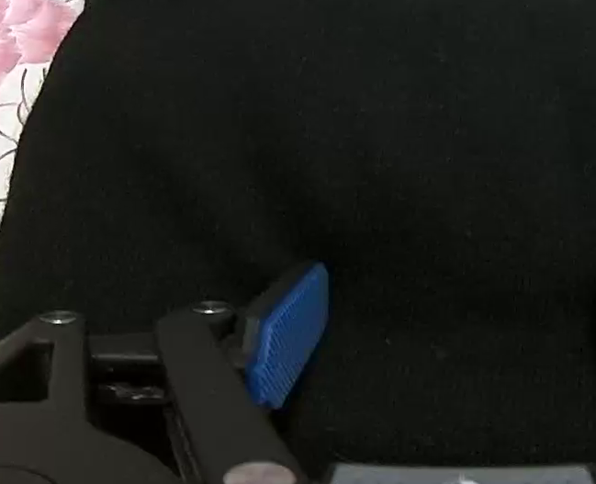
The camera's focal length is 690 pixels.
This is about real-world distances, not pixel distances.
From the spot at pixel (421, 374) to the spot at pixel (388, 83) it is 3 inches.
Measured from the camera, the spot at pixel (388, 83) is 7 inches away.
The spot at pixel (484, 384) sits 5 inches from the camera.
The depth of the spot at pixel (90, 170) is 7 inches.
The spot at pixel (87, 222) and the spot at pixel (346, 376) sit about 3 inches from each other.
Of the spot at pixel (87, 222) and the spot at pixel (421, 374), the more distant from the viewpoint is the spot at pixel (87, 222).
